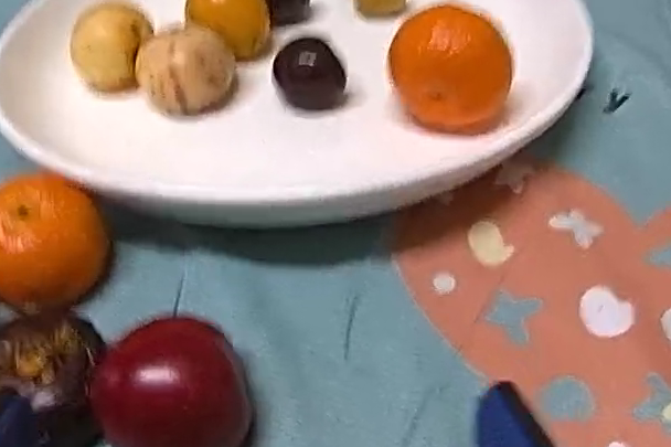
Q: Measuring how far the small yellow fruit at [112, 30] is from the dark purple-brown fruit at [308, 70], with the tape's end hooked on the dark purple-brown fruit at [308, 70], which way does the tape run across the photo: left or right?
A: Left.
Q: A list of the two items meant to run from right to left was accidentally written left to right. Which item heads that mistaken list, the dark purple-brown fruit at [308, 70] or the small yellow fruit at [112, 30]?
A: The small yellow fruit.
